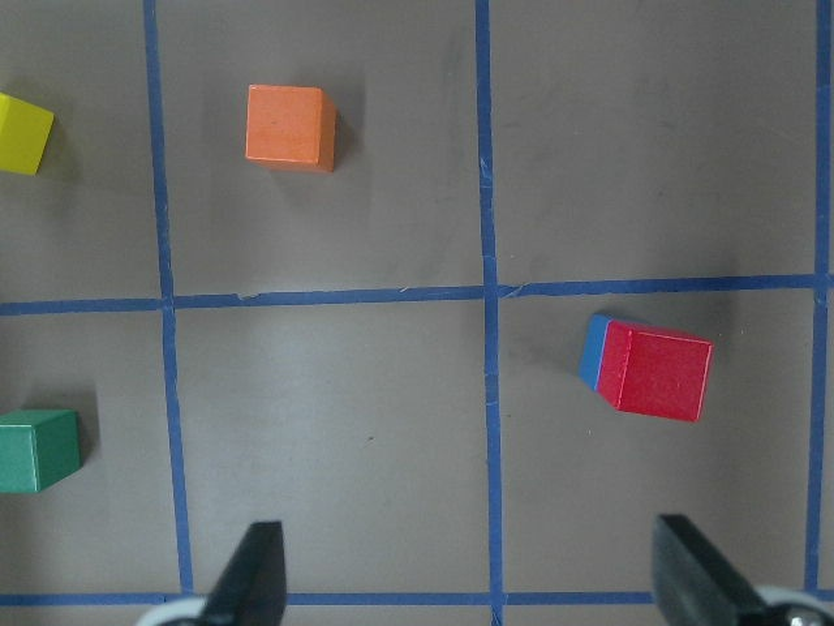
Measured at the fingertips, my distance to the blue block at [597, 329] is 11.3 inches.
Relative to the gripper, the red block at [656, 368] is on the right.
